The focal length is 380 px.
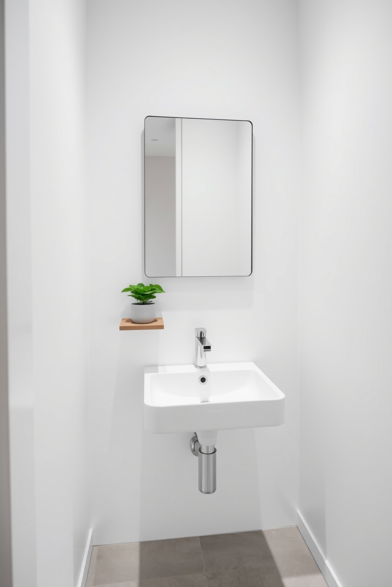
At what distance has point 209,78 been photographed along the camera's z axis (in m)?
1.71

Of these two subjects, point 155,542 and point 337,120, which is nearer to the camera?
point 337,120

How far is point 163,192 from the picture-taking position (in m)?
1.68

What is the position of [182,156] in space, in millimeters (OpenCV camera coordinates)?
(-58, -606, 1679)

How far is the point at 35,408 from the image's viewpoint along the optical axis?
35.9 inches

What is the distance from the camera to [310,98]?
166 centimetres

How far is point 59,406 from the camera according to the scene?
1.14 metres

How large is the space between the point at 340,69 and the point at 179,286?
105 cm

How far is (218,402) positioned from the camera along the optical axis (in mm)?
1357

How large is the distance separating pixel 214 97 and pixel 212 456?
1579mm

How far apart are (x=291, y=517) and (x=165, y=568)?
65cm

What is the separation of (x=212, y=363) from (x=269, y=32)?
155 cm

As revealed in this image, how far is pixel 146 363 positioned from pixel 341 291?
35.1 inches

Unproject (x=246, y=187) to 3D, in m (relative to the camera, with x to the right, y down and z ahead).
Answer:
(0.23, -0.48, 1.73)

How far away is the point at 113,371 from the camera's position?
5.63ft

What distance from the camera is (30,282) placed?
0.88 meters

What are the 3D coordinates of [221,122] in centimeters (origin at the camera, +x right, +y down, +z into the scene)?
(11, -77, 169)

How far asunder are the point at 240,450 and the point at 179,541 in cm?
50

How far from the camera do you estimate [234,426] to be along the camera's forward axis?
4.52ft

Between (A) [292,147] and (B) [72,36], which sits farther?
(A) [292,147]

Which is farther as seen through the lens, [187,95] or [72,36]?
[187,95]
